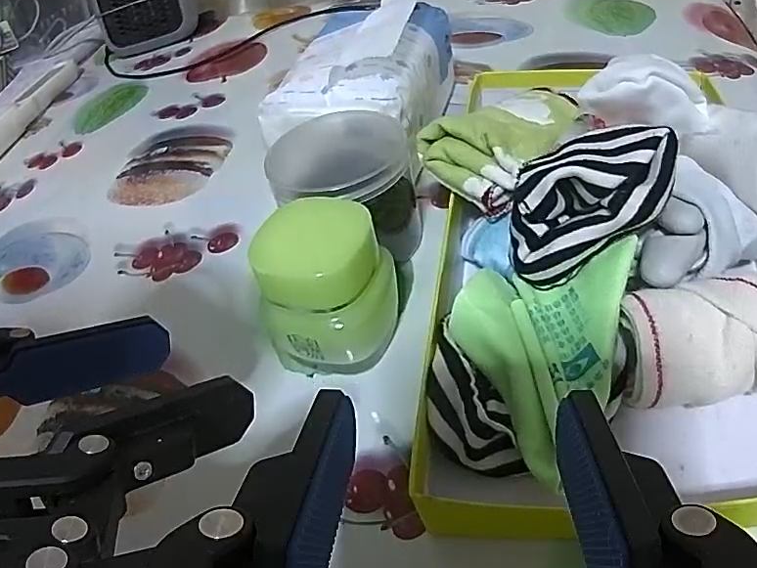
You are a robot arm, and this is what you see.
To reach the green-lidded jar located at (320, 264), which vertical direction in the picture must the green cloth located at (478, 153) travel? down
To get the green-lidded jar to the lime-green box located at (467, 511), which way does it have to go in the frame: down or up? down
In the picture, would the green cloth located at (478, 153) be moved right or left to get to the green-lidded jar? left
